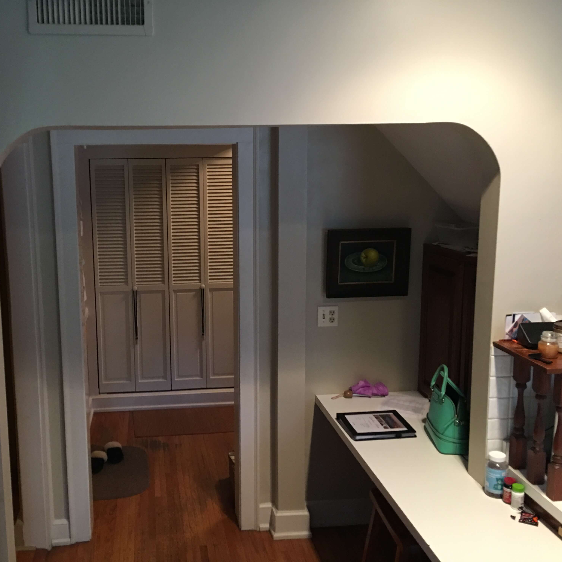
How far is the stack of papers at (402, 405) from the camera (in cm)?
292.4
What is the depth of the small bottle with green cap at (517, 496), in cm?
190.3
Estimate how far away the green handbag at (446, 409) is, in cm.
236.5
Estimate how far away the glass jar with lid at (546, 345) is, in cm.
179.2
